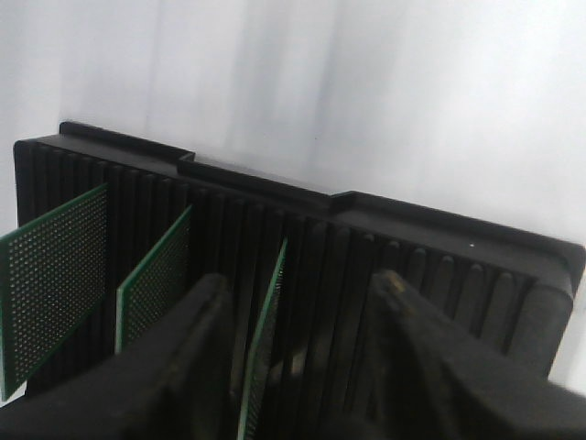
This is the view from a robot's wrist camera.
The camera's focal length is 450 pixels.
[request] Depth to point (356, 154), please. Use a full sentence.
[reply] The distance from the camera to point (356, 154) comes out to 0.20 m.
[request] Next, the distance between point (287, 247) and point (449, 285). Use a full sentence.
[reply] Point (287, 247) and point (449, 285) are 0.06 m apart.
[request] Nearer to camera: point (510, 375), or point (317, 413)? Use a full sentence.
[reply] Point (510, 375) and point (317, 413) differ in depth, and the closer of them is point (510, 375).
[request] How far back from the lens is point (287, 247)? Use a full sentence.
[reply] The z-distance from the camera to point (287, 247) is 0.18 m.
